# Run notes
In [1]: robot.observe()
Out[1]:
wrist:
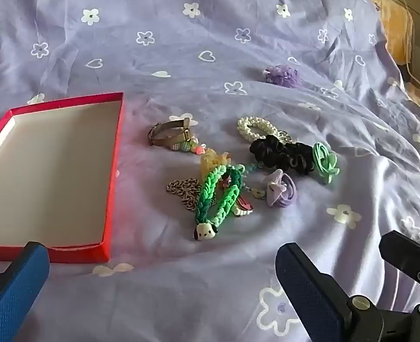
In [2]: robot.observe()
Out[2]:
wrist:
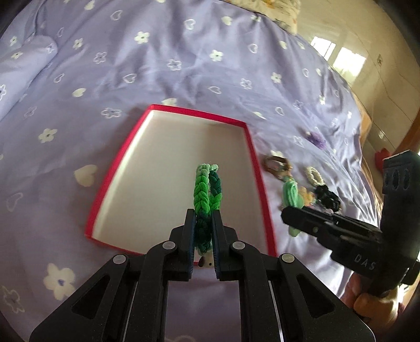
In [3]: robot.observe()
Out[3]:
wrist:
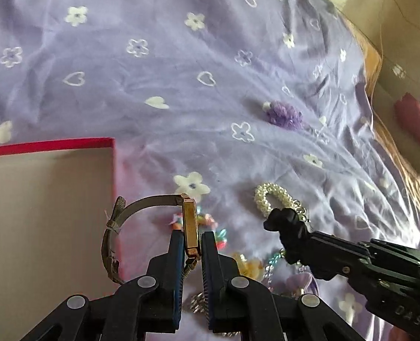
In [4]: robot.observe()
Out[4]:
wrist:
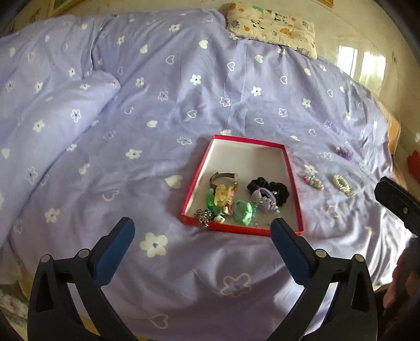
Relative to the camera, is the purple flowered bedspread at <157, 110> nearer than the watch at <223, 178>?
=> No
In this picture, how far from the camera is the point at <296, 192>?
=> The camera sees the point at <296, 192> at a depth of 287mm.
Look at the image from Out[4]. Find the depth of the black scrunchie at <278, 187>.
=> The black scrunchie at <278, 187> appears at a camera distance of 312mm.
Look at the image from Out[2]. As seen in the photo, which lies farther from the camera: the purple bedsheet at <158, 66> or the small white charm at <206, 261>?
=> Between the small white charm at <206, 261> and the purple bedsheet at <158, 66>, the one that lies farther from the camera is the purple bedsheet.
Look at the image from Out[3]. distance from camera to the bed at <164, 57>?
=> The bed at <164, 57> appears at a camera distance of 410mm.
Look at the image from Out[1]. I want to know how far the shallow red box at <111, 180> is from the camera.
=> By my estimate, the shallow red box at <111, 180> is 249mm from the camera.
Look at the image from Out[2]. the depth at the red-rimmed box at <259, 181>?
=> The range from the camera to the red-rimmed box at <259, 181> is 237mm.
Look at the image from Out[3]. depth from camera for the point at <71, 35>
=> The point at <71, 35> appears at a camera distance of 310mm.
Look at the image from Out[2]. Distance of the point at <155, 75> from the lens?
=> The point at <155, 75> is at a depth of 374mm.
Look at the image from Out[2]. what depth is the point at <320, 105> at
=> The range from the camera to the point at <320, 105> is 517mm.
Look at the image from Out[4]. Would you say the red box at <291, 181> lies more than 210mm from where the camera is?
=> Yes
